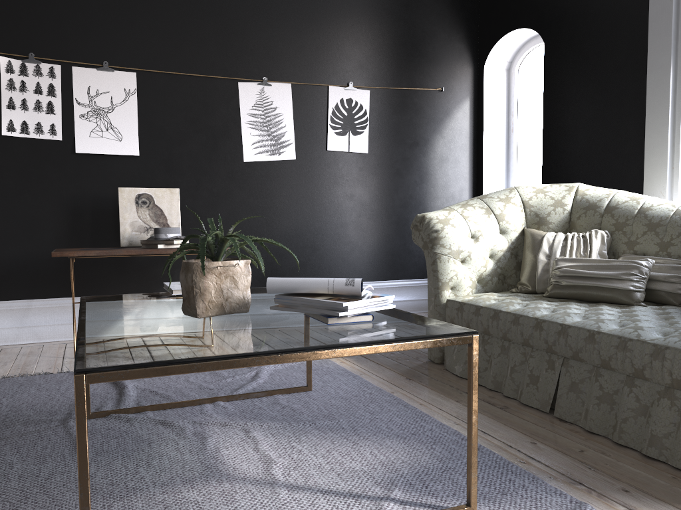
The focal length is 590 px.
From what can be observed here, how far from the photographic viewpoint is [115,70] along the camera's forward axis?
4.54 metres

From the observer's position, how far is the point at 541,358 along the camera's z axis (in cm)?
282

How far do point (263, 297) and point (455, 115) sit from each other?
3.90m

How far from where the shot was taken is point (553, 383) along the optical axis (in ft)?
8.89

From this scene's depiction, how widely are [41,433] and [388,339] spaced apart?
5.65ft

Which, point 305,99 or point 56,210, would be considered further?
point 305,99

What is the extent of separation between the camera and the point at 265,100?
5.02 m

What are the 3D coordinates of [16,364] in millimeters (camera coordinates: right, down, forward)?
(-2051, 623, 3738)

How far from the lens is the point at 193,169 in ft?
15.8

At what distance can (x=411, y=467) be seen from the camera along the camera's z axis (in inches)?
83.4

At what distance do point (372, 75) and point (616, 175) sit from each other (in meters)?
2.30

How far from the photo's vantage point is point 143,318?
202 centimetres

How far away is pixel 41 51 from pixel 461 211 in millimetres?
3270

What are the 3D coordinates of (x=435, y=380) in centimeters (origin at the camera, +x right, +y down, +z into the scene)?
(53, 64, 329)

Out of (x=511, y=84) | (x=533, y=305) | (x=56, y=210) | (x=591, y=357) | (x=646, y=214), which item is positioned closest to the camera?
(x=591, y=357)

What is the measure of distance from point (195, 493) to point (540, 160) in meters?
4.69

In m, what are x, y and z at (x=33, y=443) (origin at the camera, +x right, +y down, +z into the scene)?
(-1.24, 0.72, 2.38)

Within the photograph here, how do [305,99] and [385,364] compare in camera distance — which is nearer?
[385,364]

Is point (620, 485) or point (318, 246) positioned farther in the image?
point (318, 246)

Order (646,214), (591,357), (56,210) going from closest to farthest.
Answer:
(591,357)
(646,214)
(56,210)

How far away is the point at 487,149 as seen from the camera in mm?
5842

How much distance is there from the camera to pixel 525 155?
18.9 feet

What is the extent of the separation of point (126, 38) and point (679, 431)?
4.45 m
